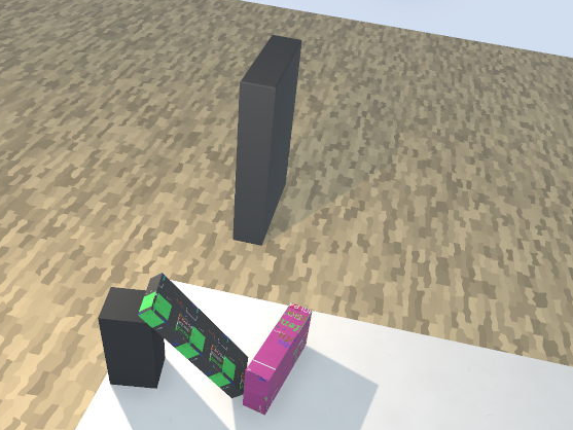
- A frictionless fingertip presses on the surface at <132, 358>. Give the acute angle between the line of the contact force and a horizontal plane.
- 0 degrees.
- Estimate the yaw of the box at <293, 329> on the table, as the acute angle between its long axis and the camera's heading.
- 21 degrees.
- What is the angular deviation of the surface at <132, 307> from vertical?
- 90 degrees.
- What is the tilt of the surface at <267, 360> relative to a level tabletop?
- 0 degrees.
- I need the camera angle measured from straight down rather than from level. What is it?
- 54 degrees.
